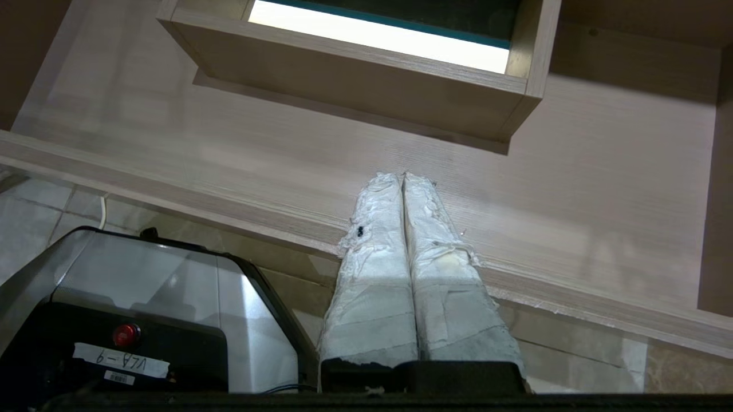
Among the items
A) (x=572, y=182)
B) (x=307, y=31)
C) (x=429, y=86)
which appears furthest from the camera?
(x=307, y=31)

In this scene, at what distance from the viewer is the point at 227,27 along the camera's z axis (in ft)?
1.31

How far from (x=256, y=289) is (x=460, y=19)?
0.48 metres

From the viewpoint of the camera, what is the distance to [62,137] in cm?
51.4

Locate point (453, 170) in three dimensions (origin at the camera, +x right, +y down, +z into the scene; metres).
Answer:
(0.108, -0.048, 0.477)

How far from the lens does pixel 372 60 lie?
38.2cm

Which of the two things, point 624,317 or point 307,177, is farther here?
point 307,177

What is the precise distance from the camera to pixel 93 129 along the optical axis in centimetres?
51.4

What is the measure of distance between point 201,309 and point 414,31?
0.49m

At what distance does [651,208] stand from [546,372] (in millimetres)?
345

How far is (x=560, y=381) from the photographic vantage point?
0.64m

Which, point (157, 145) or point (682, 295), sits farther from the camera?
point (157, 145)

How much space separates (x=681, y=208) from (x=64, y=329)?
0.78m

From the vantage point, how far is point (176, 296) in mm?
468

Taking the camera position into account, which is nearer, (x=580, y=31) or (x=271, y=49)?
(x=271, y=49)

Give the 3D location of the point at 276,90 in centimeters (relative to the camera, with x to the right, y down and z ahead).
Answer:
(-12.5, -16.0, 50.5)

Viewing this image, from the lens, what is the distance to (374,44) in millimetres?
551

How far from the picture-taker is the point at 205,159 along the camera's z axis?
49.7cm

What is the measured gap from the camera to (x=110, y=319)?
469 millimetres

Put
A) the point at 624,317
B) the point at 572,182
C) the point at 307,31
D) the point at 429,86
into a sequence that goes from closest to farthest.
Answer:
the point at 624,317, the point at 429,86, the point at 572,182, the point at 307,31

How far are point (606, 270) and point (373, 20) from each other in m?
0.47

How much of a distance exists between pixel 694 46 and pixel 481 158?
1.063 ft

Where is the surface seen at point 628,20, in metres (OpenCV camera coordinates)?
(0.336, -0.245, 0.481)
